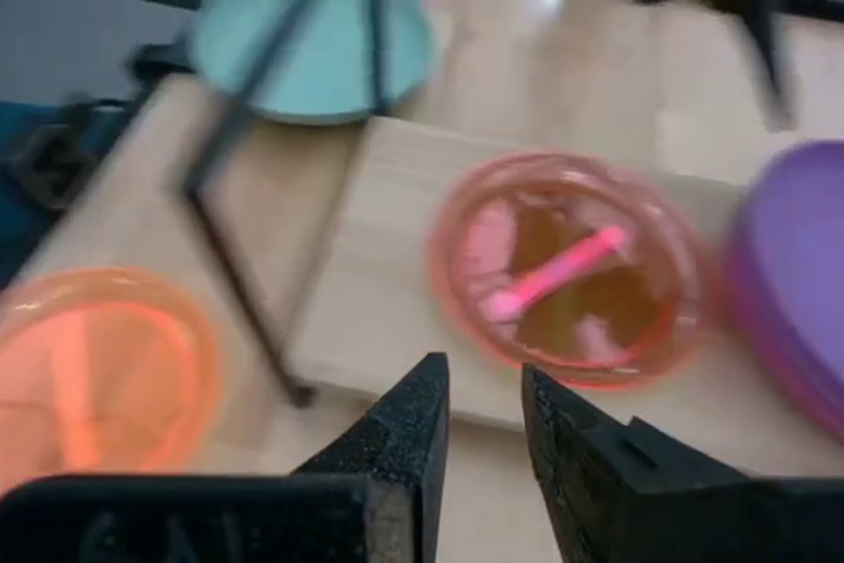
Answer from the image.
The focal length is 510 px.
Along the gripper's axis, how far is the purple plate @ column 835, row 213 ahead of the jaws, in meters? ~0.210 m.
How far is the purple plate @ column 835, row 213 laterally from where the fingertips are, in meters? Right by 0.239 m.
